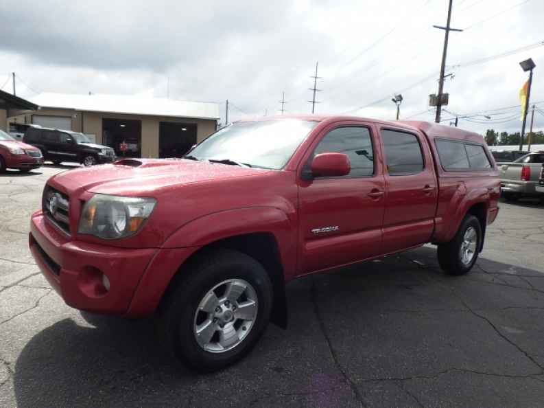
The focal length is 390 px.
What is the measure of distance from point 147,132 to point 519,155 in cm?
2416

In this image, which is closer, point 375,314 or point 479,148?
point 375,314

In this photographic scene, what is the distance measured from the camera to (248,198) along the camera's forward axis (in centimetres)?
254

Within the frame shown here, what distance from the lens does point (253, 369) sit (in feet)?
8.51

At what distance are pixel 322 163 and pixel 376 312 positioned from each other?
1.67 metres

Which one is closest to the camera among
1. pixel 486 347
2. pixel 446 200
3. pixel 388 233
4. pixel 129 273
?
pixel 129 273

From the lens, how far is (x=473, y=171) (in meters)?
5.04

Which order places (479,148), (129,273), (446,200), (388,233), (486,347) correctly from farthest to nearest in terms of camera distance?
(479,148), (446,200), (388,233), (486,347), (129,273)

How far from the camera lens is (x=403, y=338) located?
3.12 m

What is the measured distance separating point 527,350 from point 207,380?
2.50 meters

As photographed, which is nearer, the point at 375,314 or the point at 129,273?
the point at 129,273

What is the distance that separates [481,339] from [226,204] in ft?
7.96

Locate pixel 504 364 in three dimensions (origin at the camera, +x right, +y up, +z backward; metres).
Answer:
(1.70, -1.17, -2.82)

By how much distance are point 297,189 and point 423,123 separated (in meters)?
2.60

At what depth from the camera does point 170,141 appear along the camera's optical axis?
3828cm

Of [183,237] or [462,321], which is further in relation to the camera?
[462,321]

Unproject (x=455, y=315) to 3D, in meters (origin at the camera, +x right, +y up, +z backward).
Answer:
(1.74, -1.05, -3.64)

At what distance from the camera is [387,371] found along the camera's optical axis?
263 centimetres

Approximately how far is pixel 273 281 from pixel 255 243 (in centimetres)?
35

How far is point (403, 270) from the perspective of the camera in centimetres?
500

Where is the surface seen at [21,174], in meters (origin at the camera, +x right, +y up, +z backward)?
(-8.15, 0.97, -12.55)

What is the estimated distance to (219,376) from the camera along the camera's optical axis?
2.50m

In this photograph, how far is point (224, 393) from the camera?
91.1 inches
